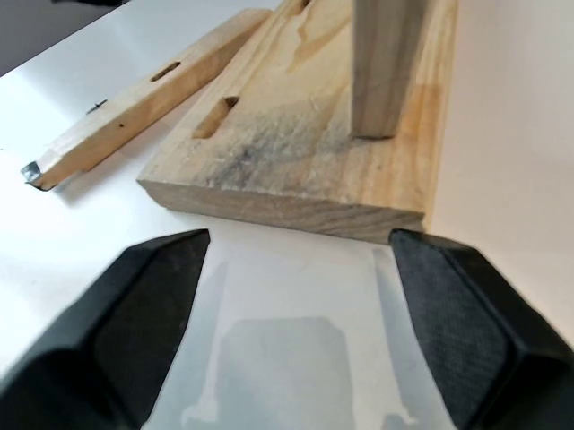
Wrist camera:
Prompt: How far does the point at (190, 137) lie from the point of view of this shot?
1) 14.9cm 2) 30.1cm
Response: 1

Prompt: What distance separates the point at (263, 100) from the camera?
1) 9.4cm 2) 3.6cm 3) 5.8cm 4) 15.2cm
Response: 4

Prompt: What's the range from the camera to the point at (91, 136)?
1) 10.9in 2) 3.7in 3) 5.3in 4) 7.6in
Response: 4

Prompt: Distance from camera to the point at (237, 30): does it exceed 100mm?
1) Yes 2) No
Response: 1

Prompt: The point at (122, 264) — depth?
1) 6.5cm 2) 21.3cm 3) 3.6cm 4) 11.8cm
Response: 1

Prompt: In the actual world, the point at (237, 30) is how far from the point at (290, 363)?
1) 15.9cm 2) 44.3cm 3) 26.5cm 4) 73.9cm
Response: 3

